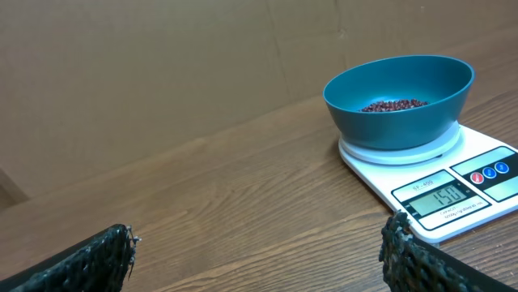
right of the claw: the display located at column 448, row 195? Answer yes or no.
yes
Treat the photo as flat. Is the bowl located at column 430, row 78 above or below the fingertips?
above
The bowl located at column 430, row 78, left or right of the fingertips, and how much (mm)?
right: 233 millimetres
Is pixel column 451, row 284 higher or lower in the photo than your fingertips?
lower
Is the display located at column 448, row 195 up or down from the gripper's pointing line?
down
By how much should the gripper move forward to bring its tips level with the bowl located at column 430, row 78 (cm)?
29.1 centimetres
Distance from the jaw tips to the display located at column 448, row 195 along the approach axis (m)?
0.143 metres
